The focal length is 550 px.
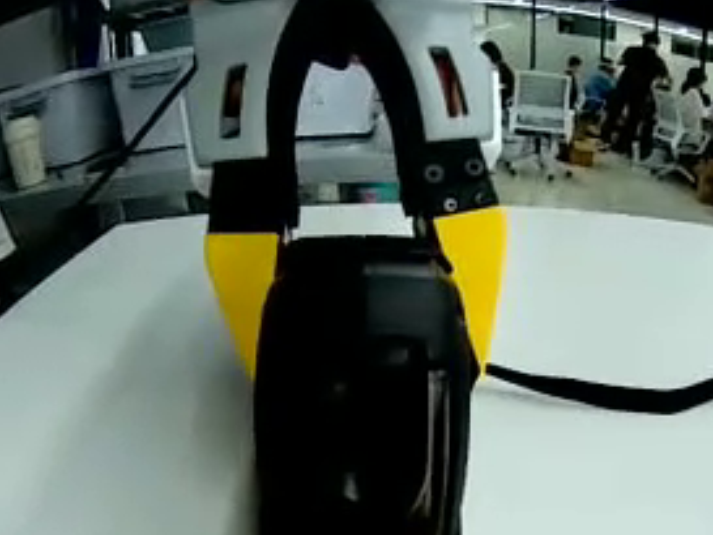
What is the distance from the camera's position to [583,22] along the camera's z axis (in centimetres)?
550.7

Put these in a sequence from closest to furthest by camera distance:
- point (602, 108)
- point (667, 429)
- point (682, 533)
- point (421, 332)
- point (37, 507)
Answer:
point (421, 332) < point (682, 533) < point (37, 507) < point (667, 429) < point (602, 108)

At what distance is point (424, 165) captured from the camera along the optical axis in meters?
0.15

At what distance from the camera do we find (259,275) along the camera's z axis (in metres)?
0.15

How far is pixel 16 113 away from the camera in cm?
119.6

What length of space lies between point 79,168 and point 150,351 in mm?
1110

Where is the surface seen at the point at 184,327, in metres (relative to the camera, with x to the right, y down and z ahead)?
(-0.094, 0.030, 0.290)

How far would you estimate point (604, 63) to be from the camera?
5333 mm

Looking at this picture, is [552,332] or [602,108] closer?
[552,332]

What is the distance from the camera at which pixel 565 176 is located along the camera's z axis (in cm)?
418.2

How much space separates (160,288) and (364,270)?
0.27 m

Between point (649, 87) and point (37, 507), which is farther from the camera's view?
point (649, 87)

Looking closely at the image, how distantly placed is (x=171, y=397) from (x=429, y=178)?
0.15 meters

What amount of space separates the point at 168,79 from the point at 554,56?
5.57m

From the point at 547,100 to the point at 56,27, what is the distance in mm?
3237

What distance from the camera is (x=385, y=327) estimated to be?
105 millimetres

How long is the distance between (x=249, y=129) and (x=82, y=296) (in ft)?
0.84

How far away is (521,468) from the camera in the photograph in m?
0.17

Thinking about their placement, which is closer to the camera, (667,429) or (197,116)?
(197,116)

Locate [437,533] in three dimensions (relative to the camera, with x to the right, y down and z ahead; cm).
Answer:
(1.6, 5.3, 10.0)

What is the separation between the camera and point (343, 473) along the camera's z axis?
0.10m

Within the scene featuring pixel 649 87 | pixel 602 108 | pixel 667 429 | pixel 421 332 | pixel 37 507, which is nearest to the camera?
pixel 421 332

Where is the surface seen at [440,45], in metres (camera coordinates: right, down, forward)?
(0.025, -0.071, 0.162)
